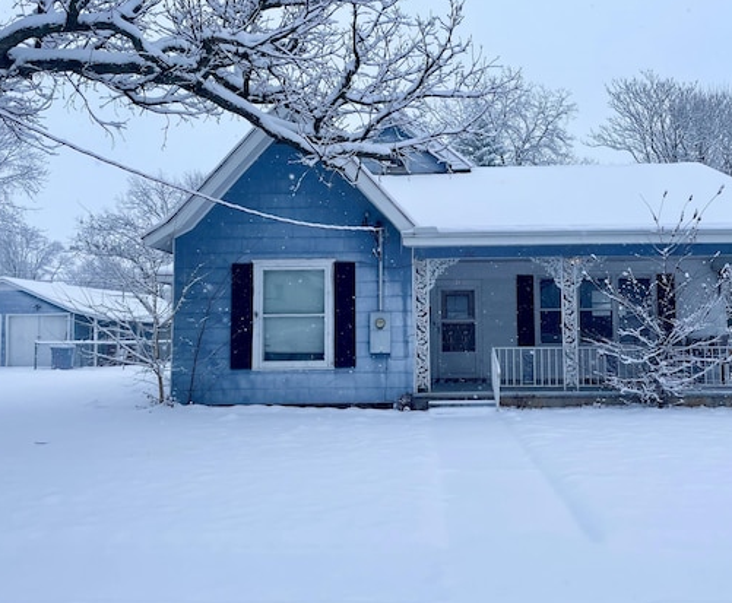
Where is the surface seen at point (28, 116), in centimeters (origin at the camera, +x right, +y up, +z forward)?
(-374, 206, 721)

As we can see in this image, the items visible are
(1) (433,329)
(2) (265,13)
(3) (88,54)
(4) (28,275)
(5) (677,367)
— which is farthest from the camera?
(4) (28,275)

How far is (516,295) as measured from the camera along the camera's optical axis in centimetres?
1288

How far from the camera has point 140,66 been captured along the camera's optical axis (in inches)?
256

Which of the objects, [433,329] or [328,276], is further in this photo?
[433,329]

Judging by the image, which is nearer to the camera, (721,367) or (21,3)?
(21,3)

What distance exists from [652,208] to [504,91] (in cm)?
441

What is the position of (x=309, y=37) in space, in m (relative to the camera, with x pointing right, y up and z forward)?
(-0.65, 3.00, 7.29)

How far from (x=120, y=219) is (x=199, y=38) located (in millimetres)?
31146

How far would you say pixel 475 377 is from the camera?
43.9 ft

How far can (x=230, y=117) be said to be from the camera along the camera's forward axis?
879cm

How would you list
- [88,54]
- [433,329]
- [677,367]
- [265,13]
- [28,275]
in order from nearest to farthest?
[88,54] < [265,13] < [677,367] < [433,329] < [28,275]

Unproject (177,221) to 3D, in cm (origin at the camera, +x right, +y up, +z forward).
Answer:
(-296, 126, 1023)

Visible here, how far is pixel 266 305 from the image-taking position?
10.5 meters

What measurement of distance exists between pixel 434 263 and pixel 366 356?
1.86 meters

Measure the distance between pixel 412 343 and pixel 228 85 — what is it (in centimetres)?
502

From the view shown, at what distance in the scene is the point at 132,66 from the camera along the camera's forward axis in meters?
6.53

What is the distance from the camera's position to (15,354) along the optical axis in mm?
28035

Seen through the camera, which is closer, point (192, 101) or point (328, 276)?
point (192, 101)

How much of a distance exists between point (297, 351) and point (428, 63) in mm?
5116

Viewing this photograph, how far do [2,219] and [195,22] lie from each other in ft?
68.0

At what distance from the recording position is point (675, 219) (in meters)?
10.4

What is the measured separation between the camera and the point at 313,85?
24.4ft
